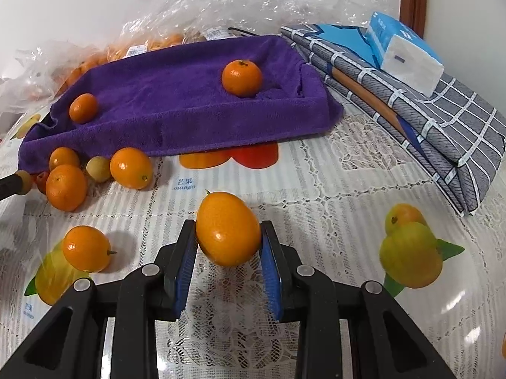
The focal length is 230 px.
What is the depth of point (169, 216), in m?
0.153
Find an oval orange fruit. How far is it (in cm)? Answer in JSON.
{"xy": [228, 229], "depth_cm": 9.9}
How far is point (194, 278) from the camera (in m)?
0.121
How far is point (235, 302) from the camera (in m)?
0.107
